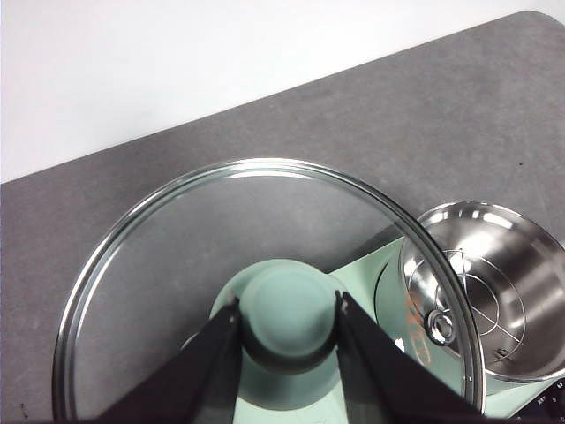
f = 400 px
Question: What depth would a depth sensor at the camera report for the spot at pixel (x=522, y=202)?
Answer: I'd say 558 mm.

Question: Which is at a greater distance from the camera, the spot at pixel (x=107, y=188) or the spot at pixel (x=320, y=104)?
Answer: The spot at pixel (x=320, y=104) is the more distant one.

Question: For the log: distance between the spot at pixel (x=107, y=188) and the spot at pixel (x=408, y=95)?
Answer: Roughly 477 mm in a straight line.

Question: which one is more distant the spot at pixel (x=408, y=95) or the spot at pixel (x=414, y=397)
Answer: The farther one is the spot at pixel (x=408, y=95).

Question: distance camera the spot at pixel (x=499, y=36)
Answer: 766 mm, roughly.

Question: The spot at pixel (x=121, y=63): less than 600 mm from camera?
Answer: yes

